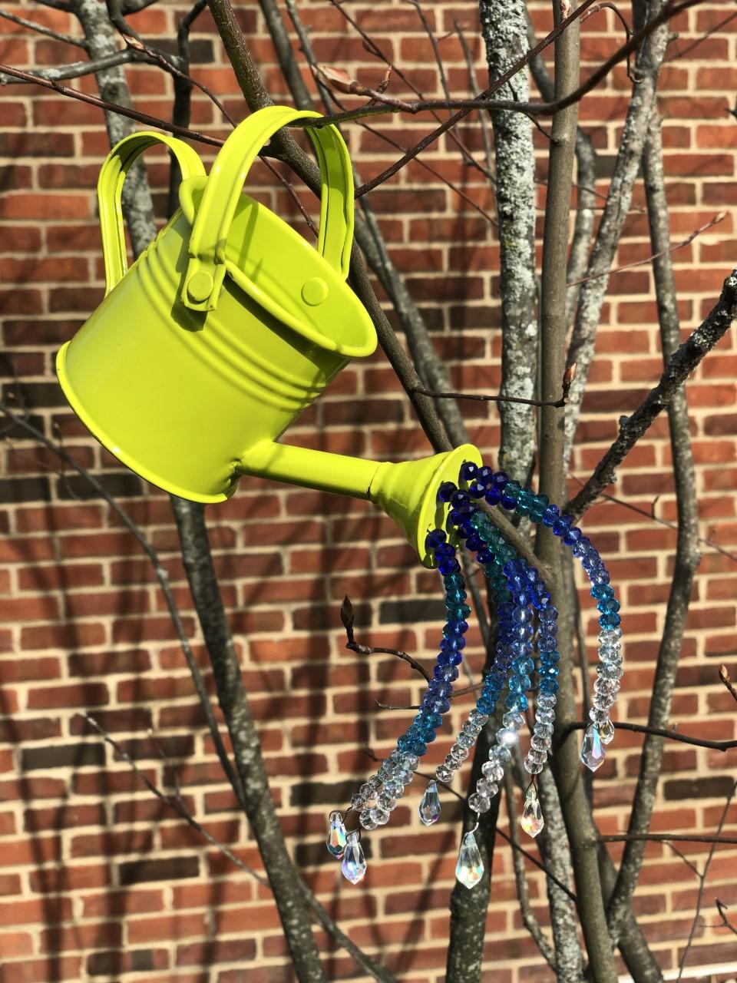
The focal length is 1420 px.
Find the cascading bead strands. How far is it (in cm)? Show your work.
Pixel: (501, 674)
Endpoints: (357, 881), (546, 498)
Span in the image = sqrt((546 - 357)**2 + (881 - 498)**2) = 427 px
True span ~ 15.0 cm
Distance from the camera = focal length * true span / span in the image = 1420 * 15.0 / 427 = 49.9 cm
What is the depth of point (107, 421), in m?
0.48
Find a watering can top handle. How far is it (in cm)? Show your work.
Pixel: (233, 187)
Endpoints: (182, 287), (339, 136)
Span in the image = sqrt((339 - 182)**2 + (287 - 136)**2) = 218 px
True span ~ 7.0 cm
Distance from the camera = focal length * true span / span in the image = 1420 * 7.0 / 218 = 45.6 cm
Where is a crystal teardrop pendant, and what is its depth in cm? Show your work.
Pixel: (469, 862)
Endpoints: (469, 832), (469, 888)
Span in the image = 888 - 832 = 56 px
True span ~ 2.0 cm
Distance from the camera = focal length * true span / span in the image = 1420 * 2.0 / 56 = 50.7 cm
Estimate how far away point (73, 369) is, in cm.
49.4
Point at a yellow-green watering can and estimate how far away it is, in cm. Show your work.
Pixel: (234, 334)
Endpoints: (147, 134), (427, 562)
Span in the image = sqrt((427 - 147)**2 + (562 - 134)**2) = 511 px
True span ~ 17.4 cm
Distance from the camera = focal length * true span / span in the image = 1420 * 17.4 / 511 = 48.4 cm
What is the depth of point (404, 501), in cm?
48.2
